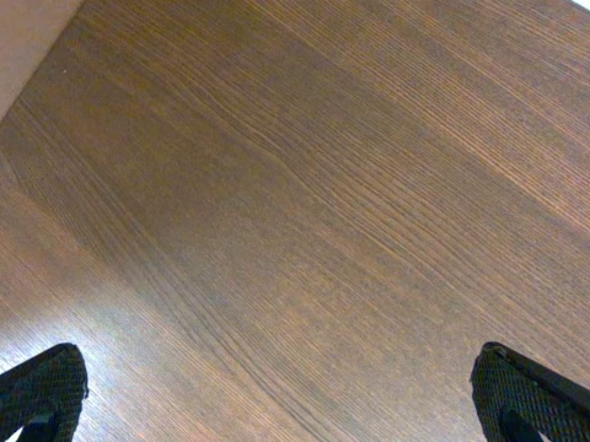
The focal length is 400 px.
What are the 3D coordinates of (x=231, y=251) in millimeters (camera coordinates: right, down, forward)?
(-58, 28, 365)

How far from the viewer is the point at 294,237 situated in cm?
35.8

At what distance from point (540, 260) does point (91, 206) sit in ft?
1.342

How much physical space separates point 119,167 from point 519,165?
364 millimetres

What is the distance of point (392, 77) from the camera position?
355 mm

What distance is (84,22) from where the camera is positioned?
40.8 centimetres

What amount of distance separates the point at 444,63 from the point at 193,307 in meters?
0.313

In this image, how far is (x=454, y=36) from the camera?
0.350 meters

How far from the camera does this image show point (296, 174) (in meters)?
0.362

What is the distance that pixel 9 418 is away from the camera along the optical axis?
68 millimetres

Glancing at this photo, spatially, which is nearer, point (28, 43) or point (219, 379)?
point (219, 379)

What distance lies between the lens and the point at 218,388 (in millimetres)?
358

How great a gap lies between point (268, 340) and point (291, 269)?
0.219 feet

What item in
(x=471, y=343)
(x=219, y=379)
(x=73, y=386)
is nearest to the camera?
(x=73, y=386)

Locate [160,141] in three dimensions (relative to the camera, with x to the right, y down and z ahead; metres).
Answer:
(-0.131, -0.077, 0.385)

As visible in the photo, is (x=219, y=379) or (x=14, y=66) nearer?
(x=219, y=379)

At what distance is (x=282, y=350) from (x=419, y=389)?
0.392ft

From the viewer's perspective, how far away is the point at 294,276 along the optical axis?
35.5 cm

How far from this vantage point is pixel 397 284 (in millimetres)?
341

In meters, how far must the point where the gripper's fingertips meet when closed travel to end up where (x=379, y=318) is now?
0.262

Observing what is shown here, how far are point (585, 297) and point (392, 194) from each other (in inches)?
6.73

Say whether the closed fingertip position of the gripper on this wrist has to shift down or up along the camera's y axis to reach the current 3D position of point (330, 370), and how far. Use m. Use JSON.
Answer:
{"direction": "down", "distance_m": 0.095}

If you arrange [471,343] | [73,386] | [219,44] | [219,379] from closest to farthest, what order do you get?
[73,386], [471,343], [219,379], [219,44]

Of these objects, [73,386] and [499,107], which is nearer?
[73,386]

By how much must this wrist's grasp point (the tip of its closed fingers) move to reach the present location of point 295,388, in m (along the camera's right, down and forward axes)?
(0.004, 0.113, 0.252)

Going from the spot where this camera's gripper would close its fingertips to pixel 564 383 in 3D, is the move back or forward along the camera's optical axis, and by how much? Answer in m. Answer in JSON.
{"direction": "back", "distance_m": 0.022}

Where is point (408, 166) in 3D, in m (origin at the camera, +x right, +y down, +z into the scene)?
(0.098, -0.047, 0.347)
